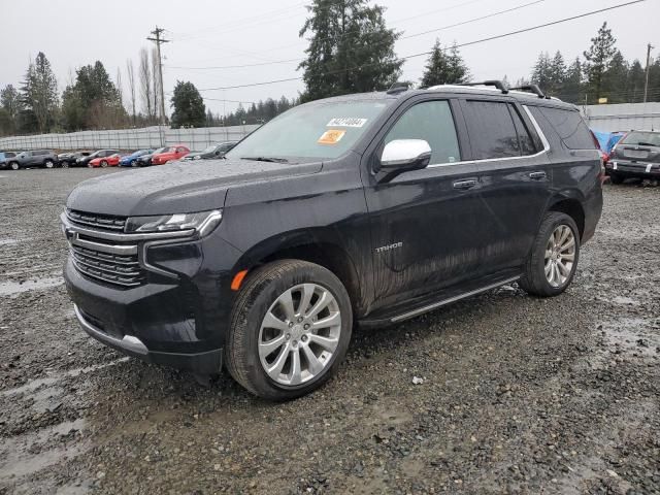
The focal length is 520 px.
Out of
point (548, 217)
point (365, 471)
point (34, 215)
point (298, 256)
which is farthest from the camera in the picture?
point (34, 215)

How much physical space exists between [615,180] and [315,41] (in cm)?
4105

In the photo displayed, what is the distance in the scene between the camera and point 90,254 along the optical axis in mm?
3020

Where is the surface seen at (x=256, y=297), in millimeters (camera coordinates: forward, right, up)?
(2873, -405, -275)

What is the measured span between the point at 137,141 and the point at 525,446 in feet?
188

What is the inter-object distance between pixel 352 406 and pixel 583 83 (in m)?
77.9

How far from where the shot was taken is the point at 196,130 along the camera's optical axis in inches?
1825

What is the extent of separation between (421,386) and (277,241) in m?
1.34

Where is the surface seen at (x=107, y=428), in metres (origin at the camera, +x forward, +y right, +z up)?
(2.94, -1.25, -1.02)

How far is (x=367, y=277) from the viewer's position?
340 cm

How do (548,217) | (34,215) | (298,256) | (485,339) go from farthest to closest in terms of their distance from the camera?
(34,215) > (548,217) > (485,339) > (298,256)

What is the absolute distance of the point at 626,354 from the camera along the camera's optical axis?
3820 mm

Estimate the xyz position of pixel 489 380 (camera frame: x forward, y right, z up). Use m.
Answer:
(3.42, 1.04, -0.87)

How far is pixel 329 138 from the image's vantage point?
3.69 m

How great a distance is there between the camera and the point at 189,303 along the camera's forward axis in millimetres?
2709

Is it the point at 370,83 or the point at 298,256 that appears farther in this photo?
the point at 370,83

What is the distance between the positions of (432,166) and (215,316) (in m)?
1.93

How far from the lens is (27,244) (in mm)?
8461

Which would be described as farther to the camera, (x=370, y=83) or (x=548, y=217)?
(x=370, y=83)

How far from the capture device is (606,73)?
64375mm

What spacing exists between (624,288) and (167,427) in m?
4.76

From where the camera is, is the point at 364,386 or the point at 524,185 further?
the point at 524,185

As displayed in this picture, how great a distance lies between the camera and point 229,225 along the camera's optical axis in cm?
278
